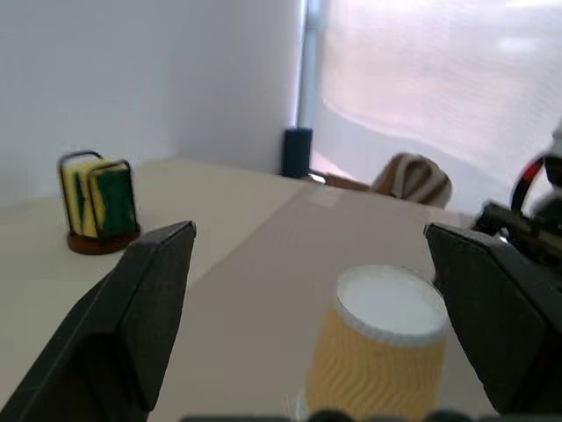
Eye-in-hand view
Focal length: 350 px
**Between the spot at <175, 296> and the top cup located at <382, 344>, which is further from where the shot was taken?**
The top cup located at <382, 344>

**closest to cam between the spot at <258, 229> and the spot at <448, 297>?**
The spot at <448, 297>

**How far is the spot at <166, 233> from where the picture was taken (inches)? A rough figure will do. Say it as you would aloud.**
Three inches

**How far back from the lens is the spot at <497, 393> (inches)? A rough figure will do. Say it as you would aloud.**
Three inches

**Looking at this photo, is the spot at <99, 184> or the spot at <527, 292> farther from where the picture was taken?**
The spot at <99, 184>

